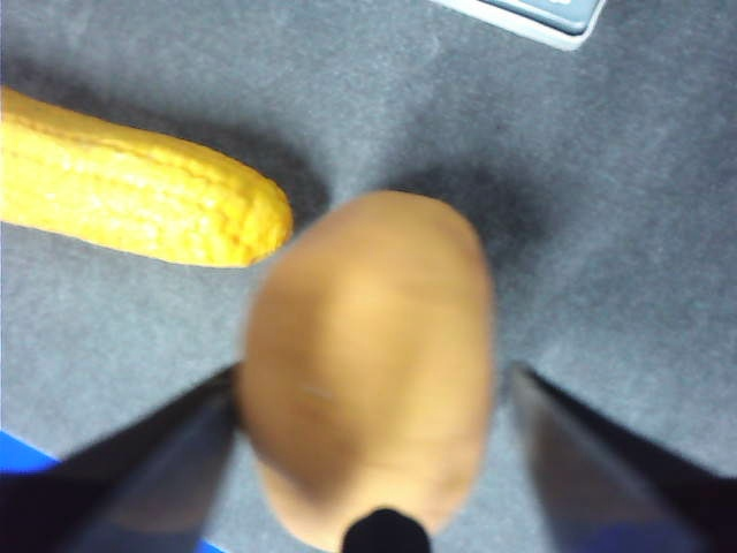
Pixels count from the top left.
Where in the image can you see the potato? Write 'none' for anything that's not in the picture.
369,345
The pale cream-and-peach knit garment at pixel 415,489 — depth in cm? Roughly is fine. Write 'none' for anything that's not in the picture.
none
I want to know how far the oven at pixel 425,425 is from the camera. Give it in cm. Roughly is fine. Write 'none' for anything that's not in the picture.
none
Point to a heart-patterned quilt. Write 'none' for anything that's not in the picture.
none
